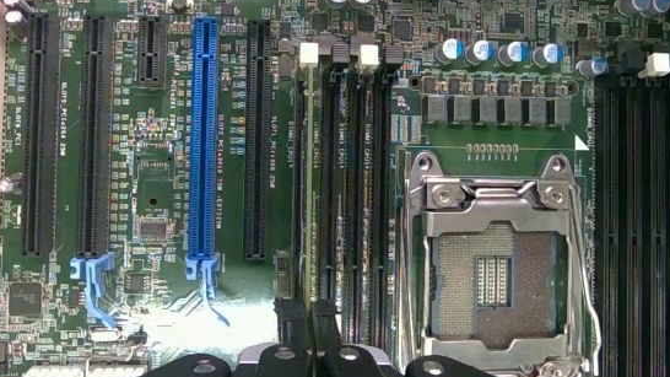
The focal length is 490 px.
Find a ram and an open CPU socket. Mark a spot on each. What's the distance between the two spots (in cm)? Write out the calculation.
Ram: pixel (303, 192), depth ≈ 19.0 cm
Open CPU socket: pixel (493, 265), depth ≈ 19.5 cm
Difference in the image plane ≈ 8.3 cm
Depth difference = 19.5 − 19.0 = 0.5 cm
Distance = √(difference in the image plane² + depth difference²) = √(8.3² + 0.5²) = 8.3 cm
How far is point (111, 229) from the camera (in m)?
0.19
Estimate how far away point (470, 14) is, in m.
0.20
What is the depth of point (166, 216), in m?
0.19
